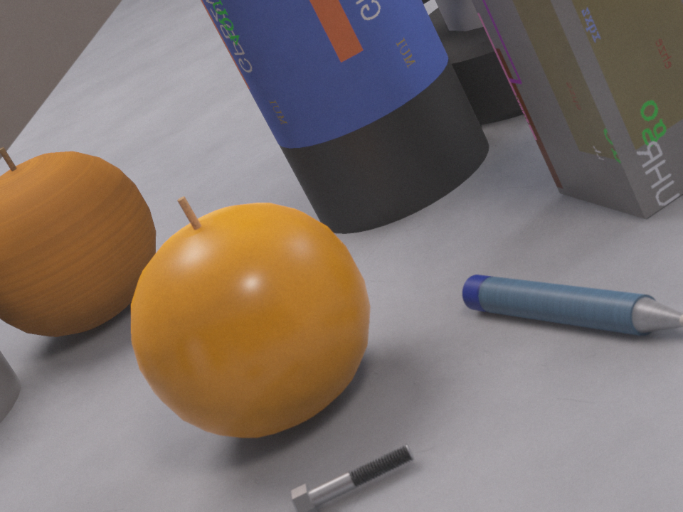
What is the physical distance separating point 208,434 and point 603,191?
14.9cm

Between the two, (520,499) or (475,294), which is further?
(475,294)

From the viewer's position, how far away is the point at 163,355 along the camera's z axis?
0.376 m

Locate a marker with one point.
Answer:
(570, 305)

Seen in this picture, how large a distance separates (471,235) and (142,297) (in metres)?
0.133

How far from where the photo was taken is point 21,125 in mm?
4197

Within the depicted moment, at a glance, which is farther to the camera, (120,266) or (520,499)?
(120,266)

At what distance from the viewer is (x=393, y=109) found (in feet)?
1.626

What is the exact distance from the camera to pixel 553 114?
16.88 inches

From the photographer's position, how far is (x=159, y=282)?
1.248 ft

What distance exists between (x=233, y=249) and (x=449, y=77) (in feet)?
0.560

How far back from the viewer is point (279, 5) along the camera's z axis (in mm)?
479

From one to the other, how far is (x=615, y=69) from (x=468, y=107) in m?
0.130

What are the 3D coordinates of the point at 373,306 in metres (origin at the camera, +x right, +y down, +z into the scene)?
(0.011, 0.017, 0.453)

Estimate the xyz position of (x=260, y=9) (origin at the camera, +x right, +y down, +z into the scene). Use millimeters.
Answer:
(-30, -89, 481)

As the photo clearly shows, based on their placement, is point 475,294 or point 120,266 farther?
point 120,266

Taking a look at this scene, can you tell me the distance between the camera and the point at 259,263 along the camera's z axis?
37.2cm

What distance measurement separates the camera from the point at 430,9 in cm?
77.6
